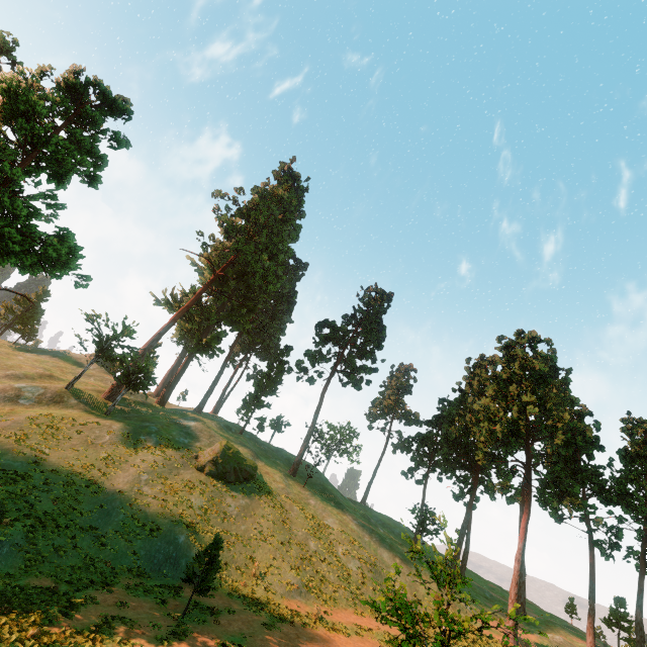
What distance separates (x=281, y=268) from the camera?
180ft

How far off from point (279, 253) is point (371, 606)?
156 feet

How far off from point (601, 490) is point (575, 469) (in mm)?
2681

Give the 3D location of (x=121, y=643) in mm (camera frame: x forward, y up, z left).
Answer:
(12531, -12394, 7812)

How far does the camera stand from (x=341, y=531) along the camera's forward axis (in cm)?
3316

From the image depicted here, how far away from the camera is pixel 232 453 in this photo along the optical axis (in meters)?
32.6

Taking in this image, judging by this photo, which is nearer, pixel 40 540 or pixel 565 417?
pixel 40 540

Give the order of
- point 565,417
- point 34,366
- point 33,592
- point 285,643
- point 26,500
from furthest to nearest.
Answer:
point 34,366 → point 565,417 → point 26,500 → point 285,643 → point 33,592

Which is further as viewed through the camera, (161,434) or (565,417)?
(161,434)

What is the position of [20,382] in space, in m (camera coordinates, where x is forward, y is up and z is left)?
(34.81, -6.36, 32.58)

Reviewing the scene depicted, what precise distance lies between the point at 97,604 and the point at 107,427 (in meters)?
19.4

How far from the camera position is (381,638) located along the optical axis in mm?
21375

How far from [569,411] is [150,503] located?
153 feet

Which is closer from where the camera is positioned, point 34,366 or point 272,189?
point 34,366

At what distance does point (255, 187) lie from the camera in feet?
169

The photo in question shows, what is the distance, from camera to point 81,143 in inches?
640

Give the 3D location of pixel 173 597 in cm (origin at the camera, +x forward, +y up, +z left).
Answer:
(1780, -1510, 826)

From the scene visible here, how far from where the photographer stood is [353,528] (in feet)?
118

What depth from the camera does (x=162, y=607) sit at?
53.9 feet

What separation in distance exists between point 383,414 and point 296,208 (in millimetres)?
42922

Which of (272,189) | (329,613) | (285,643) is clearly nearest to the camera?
(285,643)

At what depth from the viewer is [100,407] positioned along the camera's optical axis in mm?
36406

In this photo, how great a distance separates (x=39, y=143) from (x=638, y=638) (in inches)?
2299
